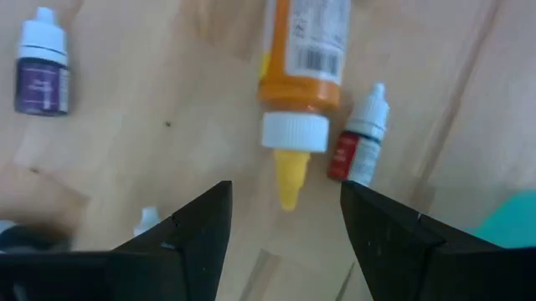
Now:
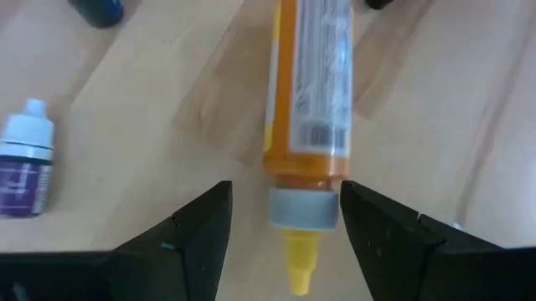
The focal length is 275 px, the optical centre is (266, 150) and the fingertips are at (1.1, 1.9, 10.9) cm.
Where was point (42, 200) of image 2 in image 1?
[65, 100]
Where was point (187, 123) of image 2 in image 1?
[185, 24]
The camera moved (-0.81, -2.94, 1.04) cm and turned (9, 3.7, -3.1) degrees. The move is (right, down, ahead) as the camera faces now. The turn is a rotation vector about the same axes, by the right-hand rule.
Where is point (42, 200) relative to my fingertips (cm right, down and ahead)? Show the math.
Same point in image 1: (65, 100)
Lens distortion: small
With the camera's turn undone = (65, 100) rotated by (-9, -3.7, 3.1) degrees = (43, 131)
Disparity in y = 131 - 200 = -69 px
Pixels from centre = 131 - 150 = -19 px
Depth = (focal length * move down - pixels from centre * move ahead) / disparity = (275 * (-2.94) - (-19) * 1.04) / (-69) = (-808.5 - (-19.76)) / (-69) = -788.74 / (-69) = 11.4 cm
Right of the camera: about -9.5 cm
Down from the camera: about 2.1 cm
Offset = (right, down, depth) - fingertips = (-9.5, 2.1, 11.4) - (1.1, 1.9, 10.9) = (-10.6, 0.2, 0.5) cm
Between the fingers? no
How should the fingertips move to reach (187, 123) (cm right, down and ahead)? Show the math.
Same point in image 1: (185, 24)
Lens distortion: small
With the camera's turn undone = (185, 24) rotated by (-9, -3.7, 3.1) degrees = (176, 67)
Disparity in y = 67 - 123 = -56 px
Pixels from centre = 67 - 150 = -83 px
Depth = (focal length * move down - pixels from centre * move ahead) / disparity = (275 * (-2.94) - (-83) * 1.04) / (-56) = (-808.5 - (-86.32)) / (-56) = -722.18 / (-56) = 12.9 cm
Right of the camera = (x - centre x) * depth / focal length = (187 - 266) * 12.9 / 275 = -3.7 cm
Down from the camera = (y - centre y) * depth / focal length = (123 - 150) * 12.9 / 275 = -1.3 cm
Offset = (right, down, depth) - fingertips = (-3.7, -1.3, 12.9) - (1.1, 1.9, 10.9) = (-4.8, -3.2, 2.0) cm
Between the fingers? no
